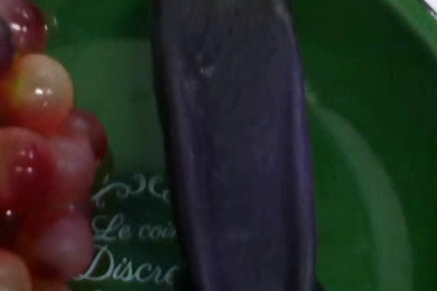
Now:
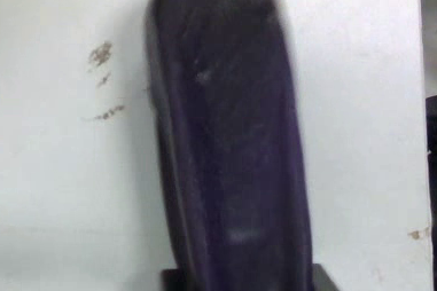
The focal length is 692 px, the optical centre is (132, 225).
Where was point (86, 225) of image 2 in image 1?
out of view
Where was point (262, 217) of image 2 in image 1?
moved
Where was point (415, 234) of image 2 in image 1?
out of view
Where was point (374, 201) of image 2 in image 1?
out of view
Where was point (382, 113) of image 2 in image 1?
out of view
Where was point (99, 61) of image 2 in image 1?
out of view
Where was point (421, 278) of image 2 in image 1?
out of view
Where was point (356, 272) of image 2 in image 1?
out of view
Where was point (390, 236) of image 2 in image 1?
out of view
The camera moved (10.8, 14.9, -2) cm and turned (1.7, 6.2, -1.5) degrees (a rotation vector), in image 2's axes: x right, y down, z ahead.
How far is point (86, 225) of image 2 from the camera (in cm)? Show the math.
Same point in image 1: out of view, so can't triangulate
Estimated depth ≈ 21.1 cm
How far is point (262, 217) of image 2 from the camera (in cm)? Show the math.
Same point in image 1: it moved, so can't triangulate
Estimated depth ≈ 17.1 cm
